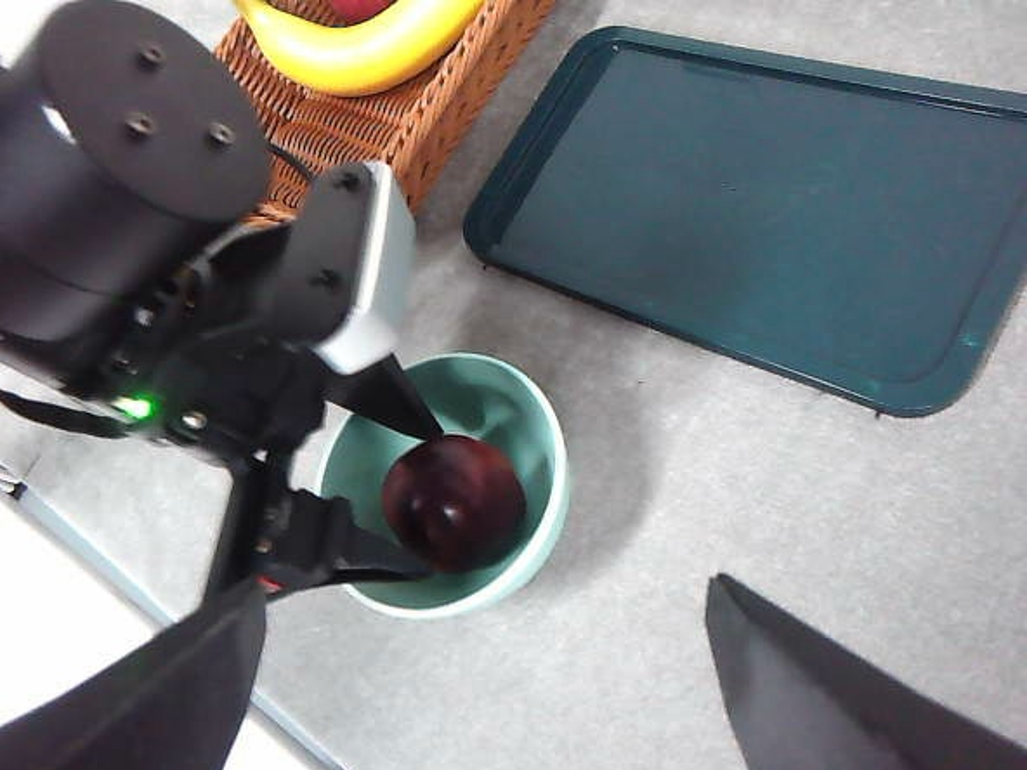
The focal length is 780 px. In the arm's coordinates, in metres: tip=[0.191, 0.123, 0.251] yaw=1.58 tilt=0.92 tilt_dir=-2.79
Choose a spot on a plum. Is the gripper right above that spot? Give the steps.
Plum: pixel (453, 500)
Where the gripper would land: (719, 735)
Offset right in the picture ≈ -0.086 m
Offset up in the picture ≈ 0.088 m
Picture right, in the arm's axes = (cos(yaw), sin(yaw)) = (cos(1.58), sin(1.58)) = (-0.009, 1.000)
Picture up, in the arm's axes = (-sin(yaw), cos(yaw)) = (-1.000, -0.009)
Move = offset right * picture right + offset up * picture up = -0.086 * (-0.009, 1.000) + 0.088 * (-1.000, -0.009) = (-0.087, -0.087) m
Goal = tip + move = (0.191, 0.123) + (-0.087, -0.087) = (0.104, 0.036) m
Distance to move = sqrt((-0.087)^2 + (-0.087)^2) = 0.123 m
Lined up (within 0.02 m)? 0.123 >= 0.02, so no
